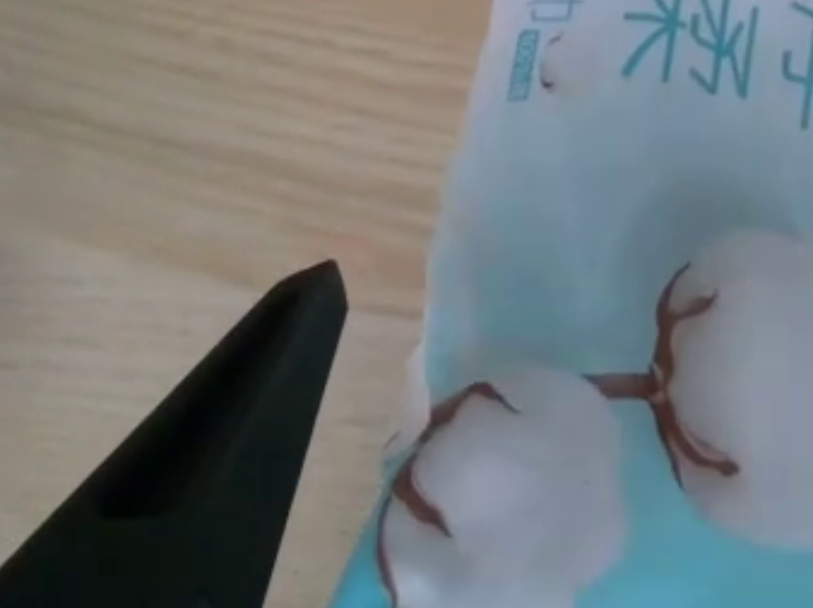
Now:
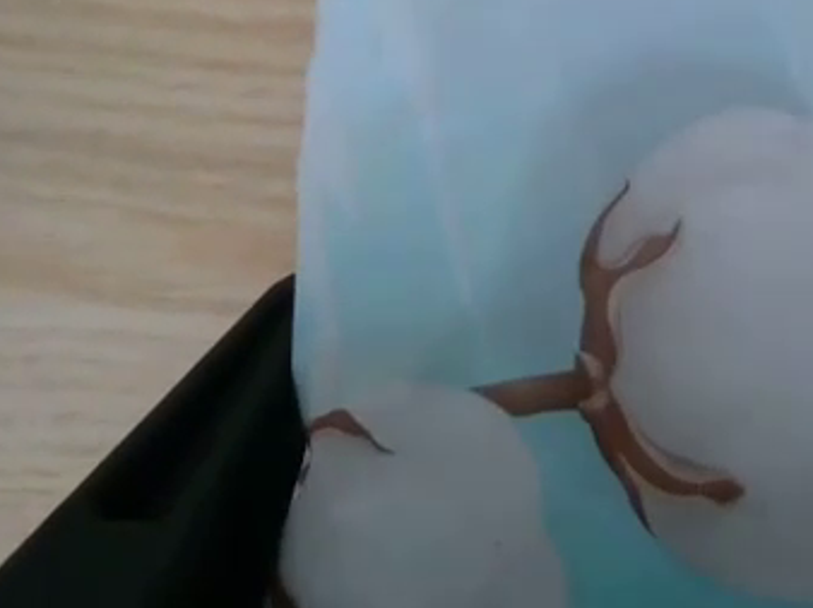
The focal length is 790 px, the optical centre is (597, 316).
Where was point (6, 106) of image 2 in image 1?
[184, 123]
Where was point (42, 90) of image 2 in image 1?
[216, 114]
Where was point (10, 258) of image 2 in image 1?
[175, 246]
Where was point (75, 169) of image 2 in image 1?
[239, 181]
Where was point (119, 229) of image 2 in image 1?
[271, 234]
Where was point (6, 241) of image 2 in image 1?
[172, 232]
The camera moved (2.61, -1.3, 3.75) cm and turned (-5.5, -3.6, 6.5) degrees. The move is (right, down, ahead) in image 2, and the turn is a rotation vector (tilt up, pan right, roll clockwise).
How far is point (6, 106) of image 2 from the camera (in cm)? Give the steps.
Match in image 1: (184, 123)
Lens distortion: small
With the camera's turn undone = (184, 123) rotated by (5.5, 3.6, -6.5) degrees = (213, 94)
Shift in x = 213 - 6 = 207 px
Pixels from centre = 213 - 597 = -384 px
Depth = (focal length × move right - pixels from centre × move ahead) / shift = (790 × 2.61 - (-384) × 3.75) / 207 = (2061.9 - (-1440)) / 207 = 3501.9 / 207 = 16.9 cm
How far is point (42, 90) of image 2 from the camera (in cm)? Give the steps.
Match in image 1: (216, 114)
Lens distortion: small
With the camera's turn undone = (216, 114) rotated by (5.5, 3.6, -6.5) degrees = (242, 80)
Shift in x = 242 - 42 = 200 px
Pixels from centre = 242 - 597 = -355 px
Depth = (focal length × move right - pixels from centre × move ahead) / shift = (790 × 2.61 - (-355) × 3.75) / 200 = (2061.9 - (-1331.25)) / 200 = 3393.15 / 200 = 17.0 cm
